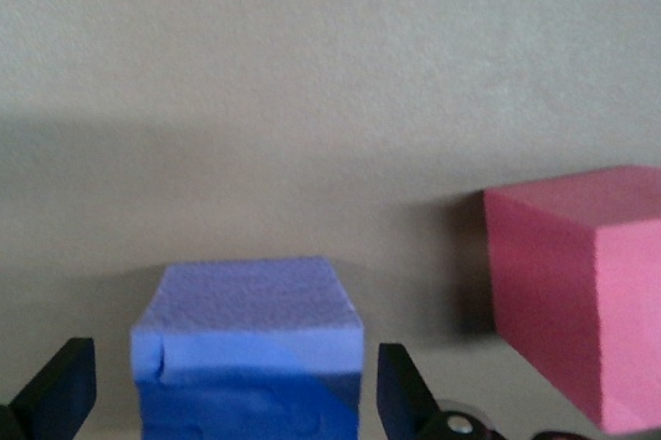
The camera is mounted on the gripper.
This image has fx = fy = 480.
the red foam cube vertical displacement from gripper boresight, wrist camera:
5 cm up
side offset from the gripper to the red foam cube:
9 cm to the right
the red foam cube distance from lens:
13 cm
